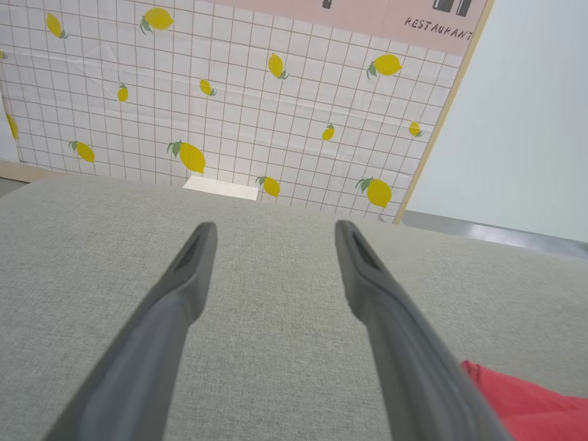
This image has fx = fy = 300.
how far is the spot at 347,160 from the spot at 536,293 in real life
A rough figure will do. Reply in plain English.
Somewhere around 62 cm.
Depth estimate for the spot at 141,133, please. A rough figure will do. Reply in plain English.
85 cm from the camera.
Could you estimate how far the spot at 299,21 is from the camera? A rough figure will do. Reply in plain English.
72 cm.
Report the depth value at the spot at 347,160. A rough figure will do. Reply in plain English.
Roughly 91 cm.
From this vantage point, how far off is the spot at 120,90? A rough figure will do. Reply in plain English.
Maybe 78 cm.
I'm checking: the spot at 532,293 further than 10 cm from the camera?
yes
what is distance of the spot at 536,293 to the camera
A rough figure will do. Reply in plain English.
It's roughly 36 cm from the lens.
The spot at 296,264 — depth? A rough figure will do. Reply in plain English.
Maybe 31 cm.
